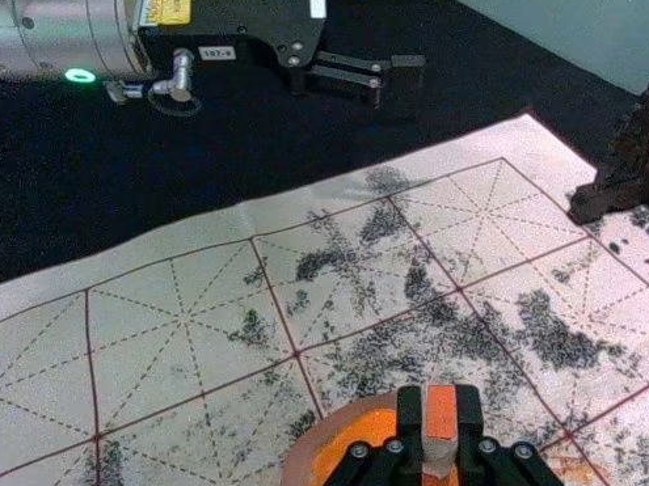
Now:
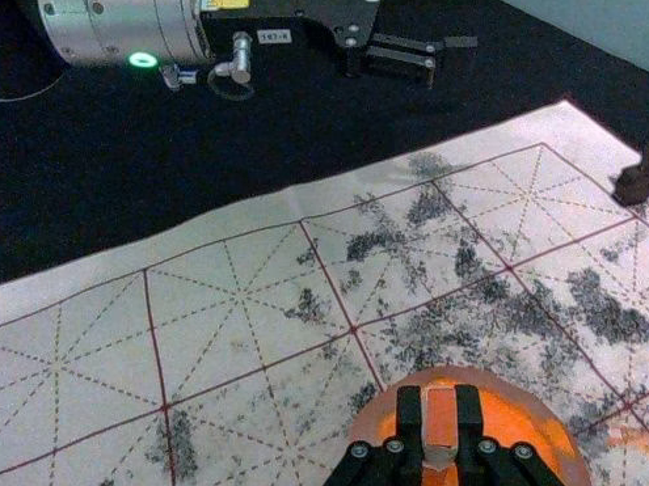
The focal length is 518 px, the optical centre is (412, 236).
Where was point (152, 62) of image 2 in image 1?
[90, 77]
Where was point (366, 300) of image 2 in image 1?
[312, 323]
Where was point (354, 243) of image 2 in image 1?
[304, 261]
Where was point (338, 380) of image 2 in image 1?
[278, 408]
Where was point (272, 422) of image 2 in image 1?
[206, 453]
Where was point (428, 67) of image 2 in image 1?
[373, 87]
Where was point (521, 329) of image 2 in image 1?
[467, 353]
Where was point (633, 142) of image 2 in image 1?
[592, 157]
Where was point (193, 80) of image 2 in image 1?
[139, 94]
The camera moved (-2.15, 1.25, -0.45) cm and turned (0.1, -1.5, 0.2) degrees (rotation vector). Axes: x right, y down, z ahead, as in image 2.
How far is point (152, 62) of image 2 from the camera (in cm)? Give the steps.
In image 1: (90, 77)
Lens distortion: small
Without the rotation = (90, 77) rotated by (-0.1, 1.5, -0.2) degrees = (108, 82)
Parallax in x = 108 - 152 = -44 px
Pixels from centre = 108 - 412 = -304 px
Depth = (focal length * move right - pixels from centre * move ahead) / parallax = (518 * (-2.15) - (-304) * (-0.45)) / (-44) = (-1113.7 - 136.8) / (-44) = -1250.5 / (-44) = 28.4 cm
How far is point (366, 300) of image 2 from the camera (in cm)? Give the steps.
In image 1: (312, 323)
Lens distortion: small
Without the rotation = (312, 323) rotated by (-0.1, 1.5, -0.2) degrees = (326, 324)
Parallax in x = 326 - 366 = -40 px
Pixels from centre = 326 - 412 = -86 px
Depth = (focal length * move right - pixels from centre * move ahead) / parallax = (518 * (-2.15) - (-86) * (-0.45)) / (-40) = (-1113.7 - 38.7) / (-40) = -1152.4 / (-40) = 28.8 cm
